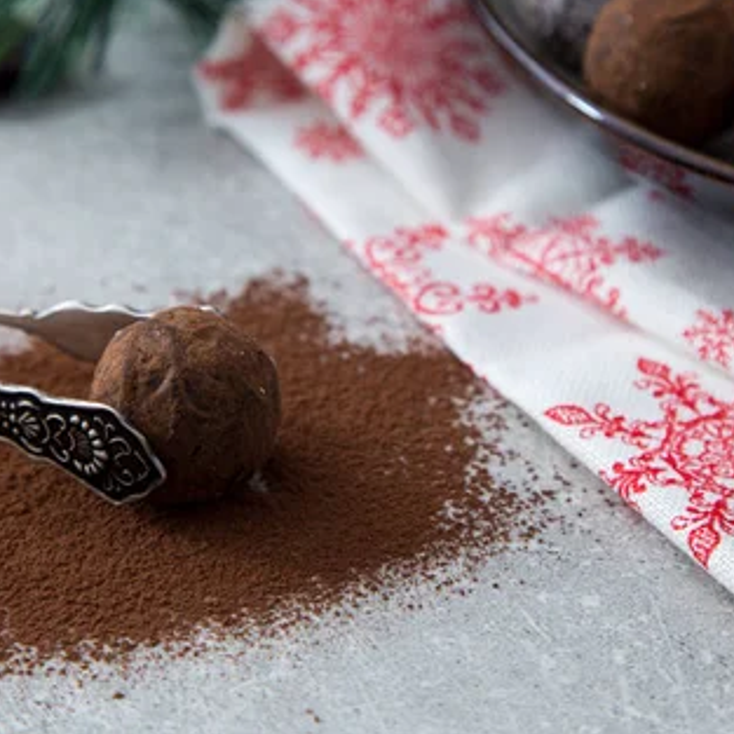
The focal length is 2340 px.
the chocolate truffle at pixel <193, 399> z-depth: 33.3 cm
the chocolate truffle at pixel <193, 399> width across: 2.7 cm
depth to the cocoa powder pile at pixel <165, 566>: 33.7 cm
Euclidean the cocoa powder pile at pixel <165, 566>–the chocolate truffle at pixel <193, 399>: 2.5 cm
